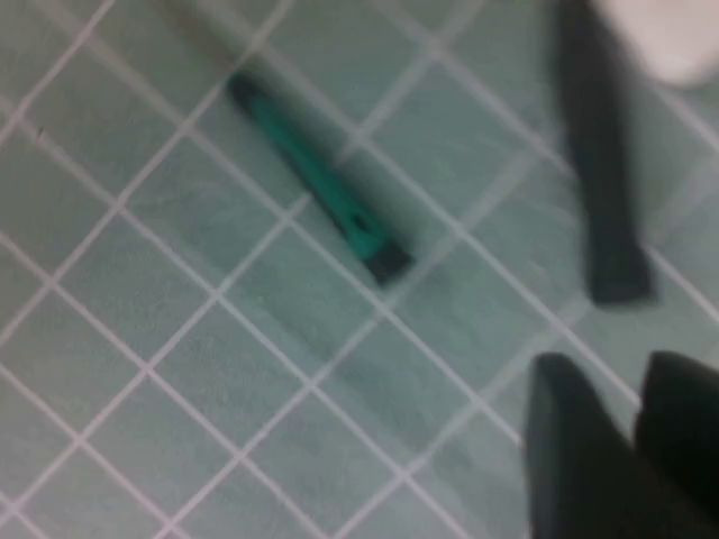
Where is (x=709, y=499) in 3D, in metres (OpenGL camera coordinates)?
(0.038, -0.024, -0.072)

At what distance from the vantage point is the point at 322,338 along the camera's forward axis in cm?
25.4

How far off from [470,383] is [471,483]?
0.125 feet

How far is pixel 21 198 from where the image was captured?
0.803 feet

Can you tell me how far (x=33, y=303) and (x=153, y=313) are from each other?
0.150ft

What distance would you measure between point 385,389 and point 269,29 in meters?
0.136

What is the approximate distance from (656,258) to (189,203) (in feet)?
0.557

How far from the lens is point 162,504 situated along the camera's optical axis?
0.859 feet

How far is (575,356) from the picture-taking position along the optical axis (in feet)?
0.811

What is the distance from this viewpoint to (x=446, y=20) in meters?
0.234

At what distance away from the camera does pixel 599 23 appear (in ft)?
0.756

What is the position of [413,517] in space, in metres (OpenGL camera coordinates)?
(0.024, -0.091, -0.257)

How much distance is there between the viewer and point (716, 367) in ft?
0.804

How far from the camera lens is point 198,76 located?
24.0cm

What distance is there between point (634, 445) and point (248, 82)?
191 mm

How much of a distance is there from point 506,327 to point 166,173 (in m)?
0.137

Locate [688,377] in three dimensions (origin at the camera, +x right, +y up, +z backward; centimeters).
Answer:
(5.2, -1.6, -10.6)

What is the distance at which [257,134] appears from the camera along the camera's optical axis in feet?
0.791
